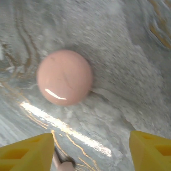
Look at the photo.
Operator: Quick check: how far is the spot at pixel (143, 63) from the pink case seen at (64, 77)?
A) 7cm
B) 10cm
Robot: A
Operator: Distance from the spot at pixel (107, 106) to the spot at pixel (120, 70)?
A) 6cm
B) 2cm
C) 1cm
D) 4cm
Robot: D
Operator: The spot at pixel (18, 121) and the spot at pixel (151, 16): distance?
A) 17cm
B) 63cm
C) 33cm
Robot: A
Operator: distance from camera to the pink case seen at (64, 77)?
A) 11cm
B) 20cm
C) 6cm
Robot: A
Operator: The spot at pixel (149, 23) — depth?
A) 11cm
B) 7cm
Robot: A
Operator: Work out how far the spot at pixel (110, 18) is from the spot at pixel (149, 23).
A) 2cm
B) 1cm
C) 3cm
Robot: C
